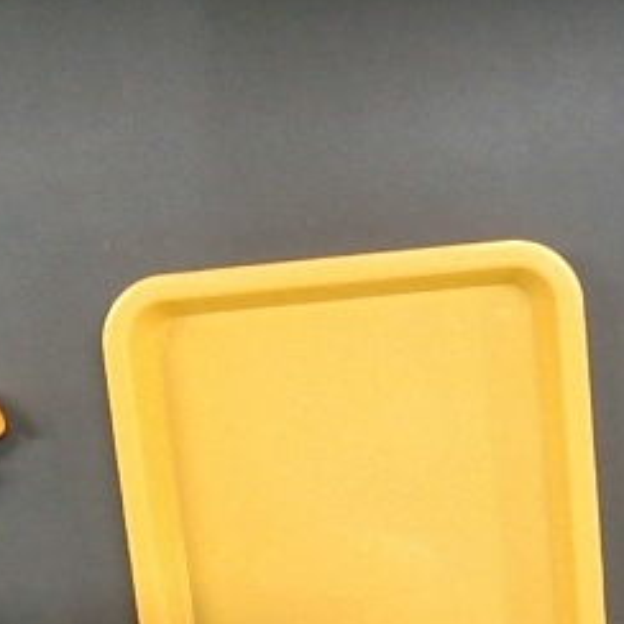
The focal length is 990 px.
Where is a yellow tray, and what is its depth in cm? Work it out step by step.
Location: (366, 535)
Edges: (131, 565), (600, 525)
Apparent span = √((600 − 131)² + (565 − 525)²) = 471 px
Real span ≈ 26.6 cm
Distance = focal length × real span ÷ apparent span = 990 × 26.6 ÷ 471 = 55.9 cm
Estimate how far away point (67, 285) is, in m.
0.58
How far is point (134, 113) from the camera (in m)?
0.56
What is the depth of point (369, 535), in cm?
58.5
